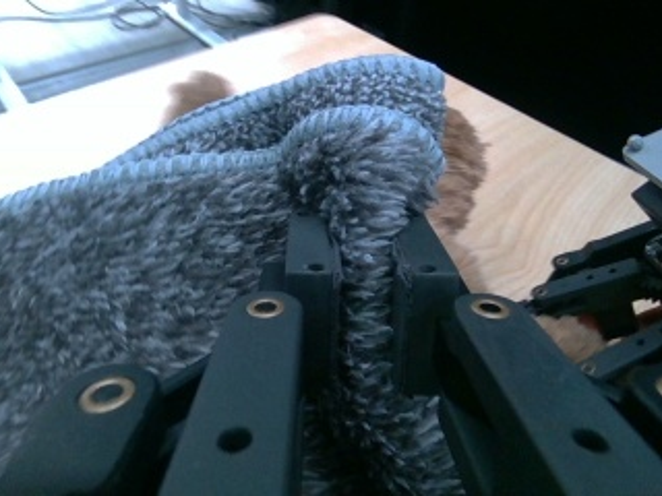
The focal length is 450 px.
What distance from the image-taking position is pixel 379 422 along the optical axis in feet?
0.30

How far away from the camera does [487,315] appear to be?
0.245ft

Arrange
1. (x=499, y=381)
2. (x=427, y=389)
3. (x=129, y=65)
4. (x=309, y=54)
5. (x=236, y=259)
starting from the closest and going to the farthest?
(x=499, y=381) < (x=427, y=389) < (x=236, y=259) < (x=309, y=54) < (x=129, y=65)

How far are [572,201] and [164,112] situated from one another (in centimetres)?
37.1

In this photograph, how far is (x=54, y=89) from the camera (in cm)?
148.2

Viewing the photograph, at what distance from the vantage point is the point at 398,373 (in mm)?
89

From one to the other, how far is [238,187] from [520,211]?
1.014 ft

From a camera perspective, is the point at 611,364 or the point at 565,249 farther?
the point at 565,249

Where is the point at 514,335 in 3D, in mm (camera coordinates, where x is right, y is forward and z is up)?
(28, 69, -14)

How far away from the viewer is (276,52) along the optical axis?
51.0 centimetres

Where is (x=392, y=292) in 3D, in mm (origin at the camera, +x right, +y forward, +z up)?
(13, 94, -9)

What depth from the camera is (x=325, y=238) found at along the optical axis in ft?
0.32

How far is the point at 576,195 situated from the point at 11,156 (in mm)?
472

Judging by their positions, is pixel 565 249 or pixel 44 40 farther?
pixel 44 40

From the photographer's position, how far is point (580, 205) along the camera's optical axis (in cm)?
38.0

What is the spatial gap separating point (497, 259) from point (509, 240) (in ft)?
0.08

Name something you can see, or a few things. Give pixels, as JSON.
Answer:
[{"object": "fuzzy grey cloth", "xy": [143, 257]}]

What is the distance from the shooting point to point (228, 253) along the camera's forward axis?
11.8 cm
